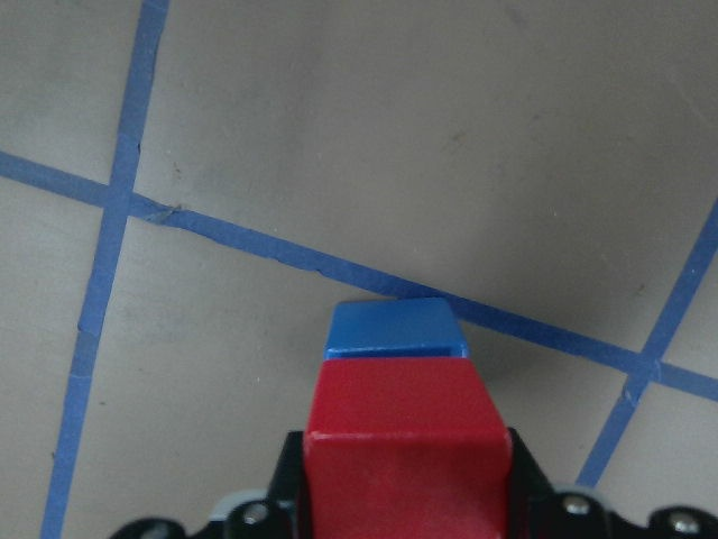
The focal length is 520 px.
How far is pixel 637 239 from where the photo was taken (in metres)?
0.216

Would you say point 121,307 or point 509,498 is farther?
point 121,307

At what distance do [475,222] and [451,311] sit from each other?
0.039 m

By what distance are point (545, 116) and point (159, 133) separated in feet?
0.503

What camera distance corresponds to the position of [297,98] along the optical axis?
20.4cm

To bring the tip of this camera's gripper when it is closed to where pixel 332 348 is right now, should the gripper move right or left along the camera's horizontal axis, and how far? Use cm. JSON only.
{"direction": "left", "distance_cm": 2.2}

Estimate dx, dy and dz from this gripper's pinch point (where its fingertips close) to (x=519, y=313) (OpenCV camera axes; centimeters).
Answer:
(5.6, -3.9, 6.5)

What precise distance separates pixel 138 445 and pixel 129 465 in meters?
0.012

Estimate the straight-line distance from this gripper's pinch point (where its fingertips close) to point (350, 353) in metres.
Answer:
0.037

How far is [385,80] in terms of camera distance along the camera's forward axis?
7.93 inches

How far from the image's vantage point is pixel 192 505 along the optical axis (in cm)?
25.3

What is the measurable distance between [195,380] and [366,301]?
86 millimetres

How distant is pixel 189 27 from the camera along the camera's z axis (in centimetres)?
19.8

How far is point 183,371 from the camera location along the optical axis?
0.234 meters

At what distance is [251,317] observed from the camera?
0.745ft

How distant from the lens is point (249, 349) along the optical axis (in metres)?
0.231

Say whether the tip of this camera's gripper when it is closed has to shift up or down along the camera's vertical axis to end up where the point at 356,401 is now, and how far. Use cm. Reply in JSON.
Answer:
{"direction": "up", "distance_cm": 2.4}

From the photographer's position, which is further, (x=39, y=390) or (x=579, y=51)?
(x=39, y=390)

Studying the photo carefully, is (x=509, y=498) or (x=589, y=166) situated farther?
(x=589, y=166)

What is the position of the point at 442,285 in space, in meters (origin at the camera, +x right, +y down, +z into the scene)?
(0.033, 0.008, 0.222)

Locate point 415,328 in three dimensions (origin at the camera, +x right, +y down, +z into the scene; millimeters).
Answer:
(18, 23, 188)

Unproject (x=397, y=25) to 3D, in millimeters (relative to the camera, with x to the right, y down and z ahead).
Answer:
(12, -91, 196)

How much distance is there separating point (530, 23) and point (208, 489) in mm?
249

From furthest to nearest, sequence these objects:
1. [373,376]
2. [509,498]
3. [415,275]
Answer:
[415,275]
[373,376]
[509,498]

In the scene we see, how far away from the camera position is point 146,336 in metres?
0.230

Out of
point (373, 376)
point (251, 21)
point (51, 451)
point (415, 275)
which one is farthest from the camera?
point (51, 451)

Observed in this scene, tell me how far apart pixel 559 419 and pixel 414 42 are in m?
0.175
